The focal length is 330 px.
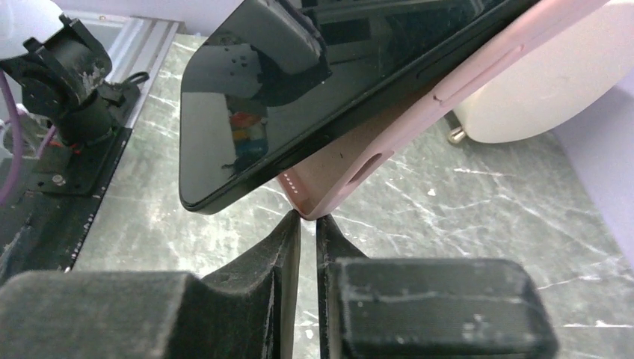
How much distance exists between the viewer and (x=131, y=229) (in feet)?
1.235

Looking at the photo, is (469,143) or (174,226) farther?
(469,143)

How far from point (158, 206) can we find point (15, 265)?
0.476 feet

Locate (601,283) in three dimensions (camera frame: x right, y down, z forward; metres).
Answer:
(0.369, 0.139, 0.424)

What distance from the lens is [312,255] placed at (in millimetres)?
391

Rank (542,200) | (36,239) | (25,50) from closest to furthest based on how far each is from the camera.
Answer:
(25,50) → (36,239) → (542,200)

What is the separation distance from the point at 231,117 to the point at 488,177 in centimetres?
49.6

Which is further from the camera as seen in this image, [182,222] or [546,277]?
[546,277]

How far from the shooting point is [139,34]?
1.901 feet

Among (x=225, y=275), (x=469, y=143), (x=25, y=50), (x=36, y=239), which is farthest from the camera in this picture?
(x=469, y=143)

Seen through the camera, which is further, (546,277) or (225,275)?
(546,277)

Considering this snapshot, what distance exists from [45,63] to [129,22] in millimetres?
347

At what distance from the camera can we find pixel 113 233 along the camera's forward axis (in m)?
0.370

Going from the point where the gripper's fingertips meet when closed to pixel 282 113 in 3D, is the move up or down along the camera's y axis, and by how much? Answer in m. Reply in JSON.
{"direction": "up", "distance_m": 0.036}

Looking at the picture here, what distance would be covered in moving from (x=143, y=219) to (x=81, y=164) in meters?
0.113

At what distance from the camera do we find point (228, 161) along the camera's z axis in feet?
0.318

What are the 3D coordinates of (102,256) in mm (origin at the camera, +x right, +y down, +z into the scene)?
(-243, 86, 355)

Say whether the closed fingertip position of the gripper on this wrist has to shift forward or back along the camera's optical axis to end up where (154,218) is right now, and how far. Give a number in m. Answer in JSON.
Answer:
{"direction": "forward", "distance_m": 0.239}

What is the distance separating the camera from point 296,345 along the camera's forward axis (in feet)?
1.088

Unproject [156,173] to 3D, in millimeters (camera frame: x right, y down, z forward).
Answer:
(-219, -6, 425)

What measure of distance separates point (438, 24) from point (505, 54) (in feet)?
0.052

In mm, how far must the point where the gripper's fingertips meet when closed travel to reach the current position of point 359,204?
299

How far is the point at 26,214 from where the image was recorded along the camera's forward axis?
36.4 cm

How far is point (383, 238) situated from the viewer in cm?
41.8

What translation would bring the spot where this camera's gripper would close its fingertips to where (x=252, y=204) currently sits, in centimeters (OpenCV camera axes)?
(-8.5, 1.5, 27.0)

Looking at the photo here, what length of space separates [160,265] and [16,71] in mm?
239

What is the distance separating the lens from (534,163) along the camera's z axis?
53.8cm
